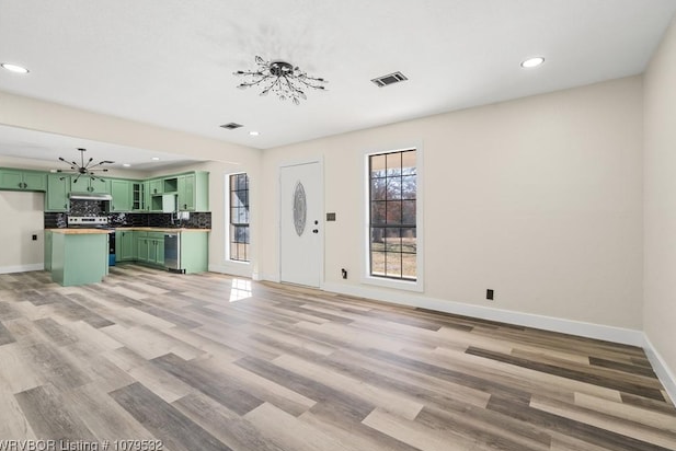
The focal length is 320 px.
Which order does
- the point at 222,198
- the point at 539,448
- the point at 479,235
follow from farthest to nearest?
the point at 222,198
the point at 479,235
the point at 539,448

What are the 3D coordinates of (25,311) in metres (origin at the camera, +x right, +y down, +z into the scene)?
(-3.81, 1.05, 3.92)

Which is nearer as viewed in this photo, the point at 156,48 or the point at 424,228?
the point at 156,48

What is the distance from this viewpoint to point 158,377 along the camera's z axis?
231cm

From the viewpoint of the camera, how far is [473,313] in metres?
3.66

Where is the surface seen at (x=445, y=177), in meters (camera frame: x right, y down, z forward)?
(1.33, -0.59, 3.88)

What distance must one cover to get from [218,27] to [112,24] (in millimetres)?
695

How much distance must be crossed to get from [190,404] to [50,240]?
680 cm

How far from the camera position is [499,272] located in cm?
351

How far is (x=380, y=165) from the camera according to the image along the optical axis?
4.59 m

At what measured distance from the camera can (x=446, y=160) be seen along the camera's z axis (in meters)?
3.86

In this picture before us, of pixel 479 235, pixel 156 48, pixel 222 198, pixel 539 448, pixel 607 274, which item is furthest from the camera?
pixel 222 198

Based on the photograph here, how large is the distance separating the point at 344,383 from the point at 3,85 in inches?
166

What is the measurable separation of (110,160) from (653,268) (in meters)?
8.67

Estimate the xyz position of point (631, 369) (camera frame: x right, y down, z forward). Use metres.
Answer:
(2.23, 1.09, 2.37)

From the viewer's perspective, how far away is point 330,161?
4.98 m

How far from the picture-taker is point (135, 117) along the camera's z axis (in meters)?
4.05

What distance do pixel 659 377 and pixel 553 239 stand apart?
1.35m

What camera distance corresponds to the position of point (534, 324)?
3.28 meters

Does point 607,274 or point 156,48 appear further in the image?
point 607,274

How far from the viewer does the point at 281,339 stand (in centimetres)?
302

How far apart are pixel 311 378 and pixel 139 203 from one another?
815 cm

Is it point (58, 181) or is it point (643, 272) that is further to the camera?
point (58, 181)
